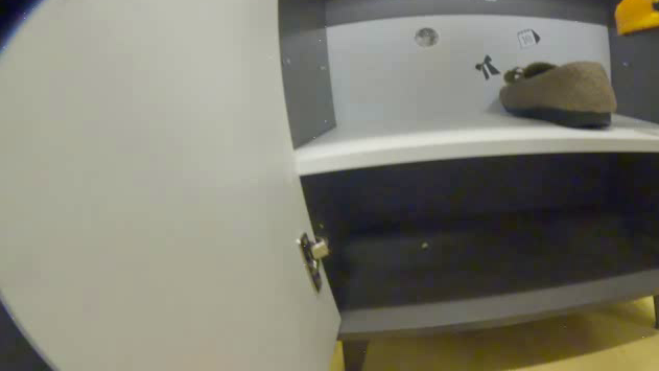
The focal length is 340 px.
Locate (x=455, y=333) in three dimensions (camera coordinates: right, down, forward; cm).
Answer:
(16.6, 23.4, 39.5)

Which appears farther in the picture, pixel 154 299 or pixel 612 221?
pixel 612 221

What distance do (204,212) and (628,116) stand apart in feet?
1.887

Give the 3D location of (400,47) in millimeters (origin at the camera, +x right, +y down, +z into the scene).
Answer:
(93, -248, 477)

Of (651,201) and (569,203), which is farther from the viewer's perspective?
(569,203)

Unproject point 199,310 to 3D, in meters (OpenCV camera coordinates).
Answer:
(-0.067, 0.063, 0.143)

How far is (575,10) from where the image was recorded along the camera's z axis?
0.384 m

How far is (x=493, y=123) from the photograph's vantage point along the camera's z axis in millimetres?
330

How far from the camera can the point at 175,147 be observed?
0.487 ft

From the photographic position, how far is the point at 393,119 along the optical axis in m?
0.510

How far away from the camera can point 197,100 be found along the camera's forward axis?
0.167 metres

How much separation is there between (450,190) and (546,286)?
0.255 meters

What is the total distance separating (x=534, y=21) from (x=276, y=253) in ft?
1.759

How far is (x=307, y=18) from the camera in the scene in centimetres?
40.5

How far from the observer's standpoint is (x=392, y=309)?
1.073 ft

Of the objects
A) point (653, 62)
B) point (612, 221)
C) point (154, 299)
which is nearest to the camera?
point (154, 299)

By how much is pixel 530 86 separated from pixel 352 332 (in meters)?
0.371

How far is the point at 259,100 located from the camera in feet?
0.780

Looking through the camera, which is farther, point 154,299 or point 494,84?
point 494,84

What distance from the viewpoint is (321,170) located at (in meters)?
0.280

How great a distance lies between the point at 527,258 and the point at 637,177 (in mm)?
246

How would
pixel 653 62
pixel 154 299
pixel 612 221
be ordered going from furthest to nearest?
pixel 612 221, pixel 653 62, pixel 154 299

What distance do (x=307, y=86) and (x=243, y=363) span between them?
0.344 m
